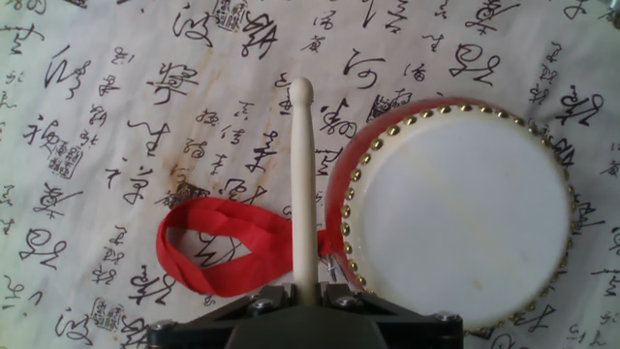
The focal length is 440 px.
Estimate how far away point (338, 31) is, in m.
0.402
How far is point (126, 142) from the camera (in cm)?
40.9
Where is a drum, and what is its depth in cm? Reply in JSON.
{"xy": [449, 209], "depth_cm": 29.7}
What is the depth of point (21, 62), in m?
0.403
